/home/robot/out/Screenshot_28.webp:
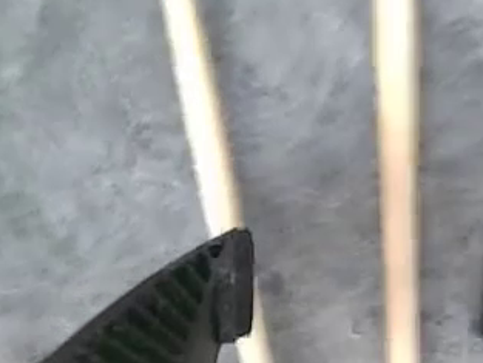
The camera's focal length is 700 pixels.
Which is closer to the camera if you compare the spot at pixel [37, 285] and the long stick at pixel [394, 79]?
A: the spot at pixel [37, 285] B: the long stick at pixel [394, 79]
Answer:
B
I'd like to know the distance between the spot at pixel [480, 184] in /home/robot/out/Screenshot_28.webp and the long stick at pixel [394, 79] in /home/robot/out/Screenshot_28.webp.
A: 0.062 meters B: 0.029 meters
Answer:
B
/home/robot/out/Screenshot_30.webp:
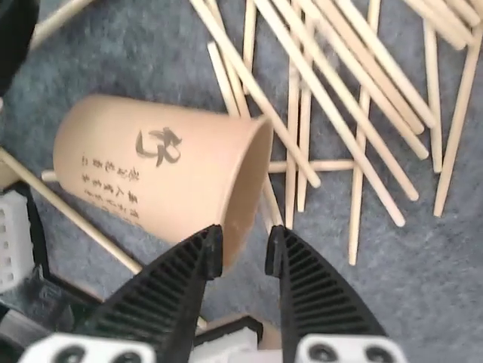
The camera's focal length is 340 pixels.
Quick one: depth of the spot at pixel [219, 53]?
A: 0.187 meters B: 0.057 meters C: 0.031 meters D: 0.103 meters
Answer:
A
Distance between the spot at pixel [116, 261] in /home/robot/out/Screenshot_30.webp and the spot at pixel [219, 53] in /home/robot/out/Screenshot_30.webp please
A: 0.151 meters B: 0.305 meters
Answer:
A
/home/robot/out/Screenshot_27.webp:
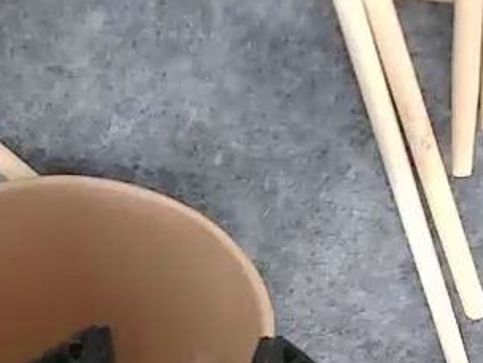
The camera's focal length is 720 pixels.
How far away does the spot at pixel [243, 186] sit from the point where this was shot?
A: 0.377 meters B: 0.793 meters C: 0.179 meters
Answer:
C
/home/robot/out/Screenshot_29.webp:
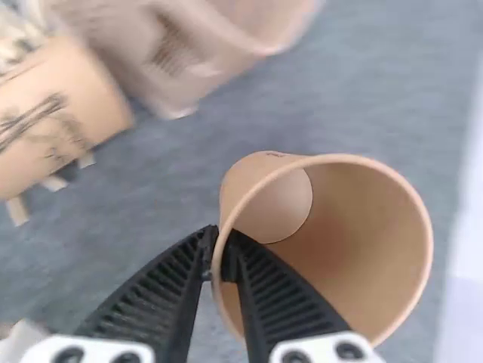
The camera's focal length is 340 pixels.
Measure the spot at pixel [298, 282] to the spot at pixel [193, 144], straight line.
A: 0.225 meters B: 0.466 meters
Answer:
A
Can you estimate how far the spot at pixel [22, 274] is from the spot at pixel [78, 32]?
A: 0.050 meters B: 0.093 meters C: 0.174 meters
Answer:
C
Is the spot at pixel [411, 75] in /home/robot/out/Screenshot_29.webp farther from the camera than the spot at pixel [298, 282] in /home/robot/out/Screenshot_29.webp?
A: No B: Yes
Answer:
B
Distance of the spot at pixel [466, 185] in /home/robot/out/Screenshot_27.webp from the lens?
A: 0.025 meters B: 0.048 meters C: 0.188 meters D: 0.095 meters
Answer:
C
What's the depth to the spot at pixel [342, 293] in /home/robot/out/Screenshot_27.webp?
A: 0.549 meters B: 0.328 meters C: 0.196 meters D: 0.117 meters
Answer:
C
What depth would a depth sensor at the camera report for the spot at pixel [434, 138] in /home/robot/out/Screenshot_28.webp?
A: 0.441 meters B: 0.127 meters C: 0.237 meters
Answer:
B
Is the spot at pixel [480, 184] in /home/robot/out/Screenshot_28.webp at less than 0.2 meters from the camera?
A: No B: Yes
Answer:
B
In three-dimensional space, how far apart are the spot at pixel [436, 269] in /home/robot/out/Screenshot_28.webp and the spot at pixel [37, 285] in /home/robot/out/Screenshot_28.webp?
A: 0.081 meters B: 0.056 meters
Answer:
A
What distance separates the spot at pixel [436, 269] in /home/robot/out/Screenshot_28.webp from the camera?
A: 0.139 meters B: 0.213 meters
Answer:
A
